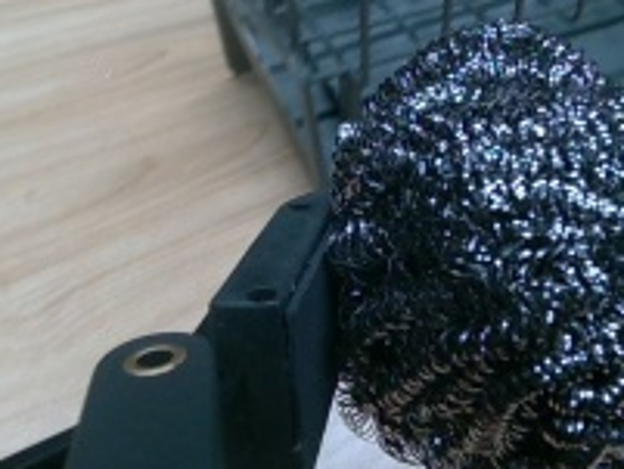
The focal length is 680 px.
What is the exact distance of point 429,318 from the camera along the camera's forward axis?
0.069 metres

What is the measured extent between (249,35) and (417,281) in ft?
0.612

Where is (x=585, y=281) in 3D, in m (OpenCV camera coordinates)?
(0.027, 0.005, 0.062)

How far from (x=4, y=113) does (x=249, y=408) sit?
239 millimetres

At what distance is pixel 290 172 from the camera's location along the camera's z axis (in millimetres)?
246

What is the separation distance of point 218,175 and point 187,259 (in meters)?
0.037

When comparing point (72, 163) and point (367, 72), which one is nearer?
point (367, 72)

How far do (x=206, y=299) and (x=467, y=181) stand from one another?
157mm

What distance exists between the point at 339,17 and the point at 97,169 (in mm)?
100

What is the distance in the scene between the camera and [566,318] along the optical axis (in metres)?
0.062

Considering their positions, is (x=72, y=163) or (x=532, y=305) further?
(x=72, y=163)

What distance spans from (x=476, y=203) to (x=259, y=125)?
20.5 cm

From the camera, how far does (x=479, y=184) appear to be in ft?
0.217

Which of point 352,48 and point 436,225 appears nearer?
point 436,225

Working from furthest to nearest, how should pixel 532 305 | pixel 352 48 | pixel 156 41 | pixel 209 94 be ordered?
pixel 156 41 → pixel 209 94 → pixel 352 48 → pixel 532 305

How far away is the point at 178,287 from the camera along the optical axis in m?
0.219

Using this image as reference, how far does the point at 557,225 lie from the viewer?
63 millimetres

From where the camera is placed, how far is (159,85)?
11.13 inches

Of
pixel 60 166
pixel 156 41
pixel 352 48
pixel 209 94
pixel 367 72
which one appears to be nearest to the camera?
pixel 367 72

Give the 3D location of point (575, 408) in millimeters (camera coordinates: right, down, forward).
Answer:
(25, 17, 62)

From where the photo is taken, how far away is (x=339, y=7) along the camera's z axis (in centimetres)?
24.1

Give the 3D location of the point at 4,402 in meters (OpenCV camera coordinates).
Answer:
(-0.079, 0.044, 0.200)

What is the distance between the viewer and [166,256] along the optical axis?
0.227m
